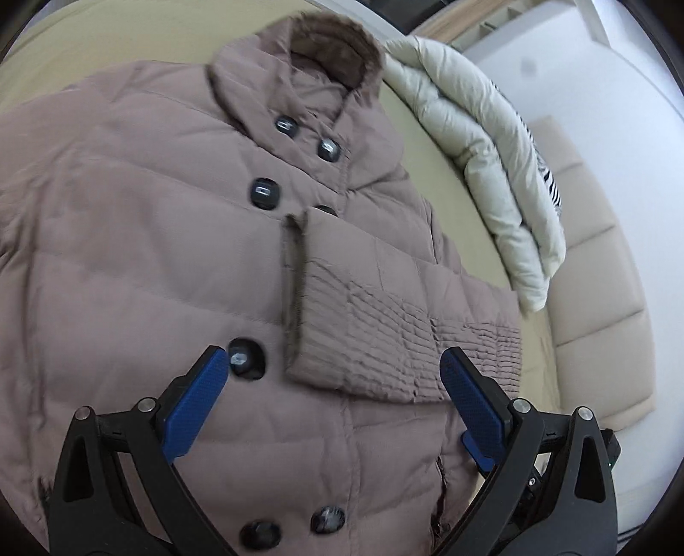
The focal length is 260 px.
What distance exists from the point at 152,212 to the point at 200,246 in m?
0.051

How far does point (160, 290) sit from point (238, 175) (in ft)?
0.441

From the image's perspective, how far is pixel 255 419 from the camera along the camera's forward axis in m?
0.166

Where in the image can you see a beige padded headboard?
[599, 321]

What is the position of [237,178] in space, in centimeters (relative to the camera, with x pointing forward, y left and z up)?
(22.8, 9.6, 10.0)

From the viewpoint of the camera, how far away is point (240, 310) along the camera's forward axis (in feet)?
0.627

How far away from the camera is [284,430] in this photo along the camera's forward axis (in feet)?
0.575

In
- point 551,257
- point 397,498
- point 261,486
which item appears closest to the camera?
point 261,486

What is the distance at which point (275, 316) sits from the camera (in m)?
0.208

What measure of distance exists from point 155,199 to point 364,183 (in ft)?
0.866

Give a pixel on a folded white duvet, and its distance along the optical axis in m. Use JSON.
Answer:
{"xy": [483, 141], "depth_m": 0.649}

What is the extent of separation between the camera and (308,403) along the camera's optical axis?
197 millimetres

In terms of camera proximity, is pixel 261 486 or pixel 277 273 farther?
pixel 277 273

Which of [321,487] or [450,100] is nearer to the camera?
[321,487]

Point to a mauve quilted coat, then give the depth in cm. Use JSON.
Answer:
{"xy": [150, 257], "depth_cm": 15.6}

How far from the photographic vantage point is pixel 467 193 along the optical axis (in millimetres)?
757

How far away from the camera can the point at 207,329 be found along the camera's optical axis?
0.555 ft

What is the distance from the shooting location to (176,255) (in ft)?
0.552

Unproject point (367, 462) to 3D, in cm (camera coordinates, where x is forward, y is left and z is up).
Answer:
(20.6, -2.9, -17.0)

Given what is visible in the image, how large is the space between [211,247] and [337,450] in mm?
199
